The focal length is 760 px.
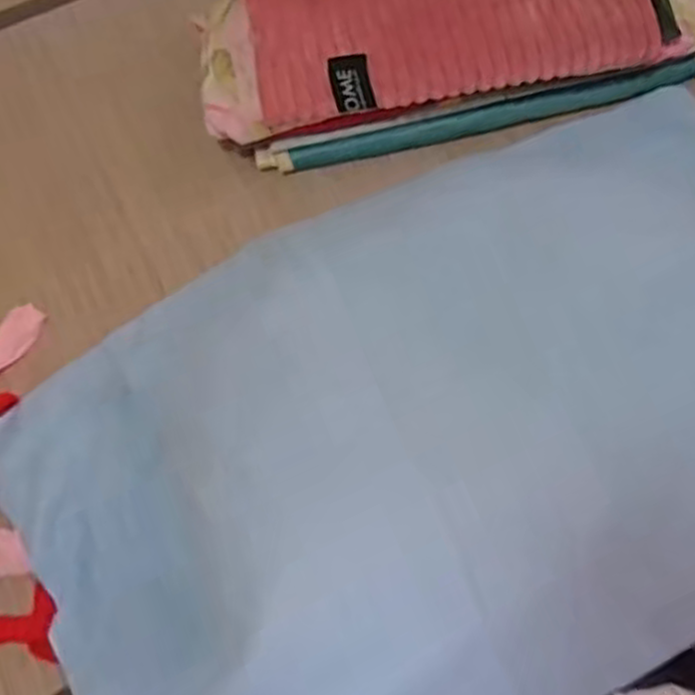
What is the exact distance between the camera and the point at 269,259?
2.385 ft

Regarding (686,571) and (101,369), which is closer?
(686,571)

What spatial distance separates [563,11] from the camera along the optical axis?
0.725m

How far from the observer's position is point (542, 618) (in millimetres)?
477

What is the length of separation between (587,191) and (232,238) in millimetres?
359

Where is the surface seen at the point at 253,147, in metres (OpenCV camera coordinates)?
(-0.093, -0.213, 0.801)

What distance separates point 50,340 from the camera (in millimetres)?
781

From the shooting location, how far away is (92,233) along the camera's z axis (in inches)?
32.23

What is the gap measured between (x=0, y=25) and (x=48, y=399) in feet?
1.561

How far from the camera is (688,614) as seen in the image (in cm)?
43.3

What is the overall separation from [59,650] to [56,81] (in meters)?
0.585

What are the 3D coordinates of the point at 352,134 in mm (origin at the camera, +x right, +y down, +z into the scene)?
(8, -226, 783)

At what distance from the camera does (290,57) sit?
0.742 m

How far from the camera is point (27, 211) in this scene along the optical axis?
0.836 meters

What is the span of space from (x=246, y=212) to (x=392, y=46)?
22.5 cm

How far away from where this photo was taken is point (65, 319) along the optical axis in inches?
30.97

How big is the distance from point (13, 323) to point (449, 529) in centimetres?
47.6

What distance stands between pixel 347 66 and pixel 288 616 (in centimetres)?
49.1

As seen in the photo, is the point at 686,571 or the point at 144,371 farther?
the point at 144,371

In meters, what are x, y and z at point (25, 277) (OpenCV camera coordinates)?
(-0.306, -0.075, 0.808)
